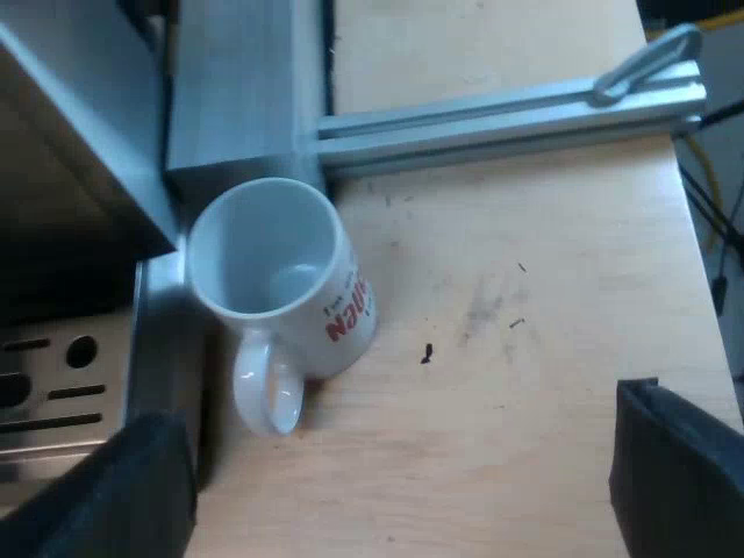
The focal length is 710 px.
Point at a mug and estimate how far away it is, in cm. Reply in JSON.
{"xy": [279, 273], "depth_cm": 42.9}
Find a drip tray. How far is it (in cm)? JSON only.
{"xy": [58, 372], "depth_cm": 39.3}
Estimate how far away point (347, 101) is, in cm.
52.1
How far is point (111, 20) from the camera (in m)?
0.390
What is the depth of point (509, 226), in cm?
45.1
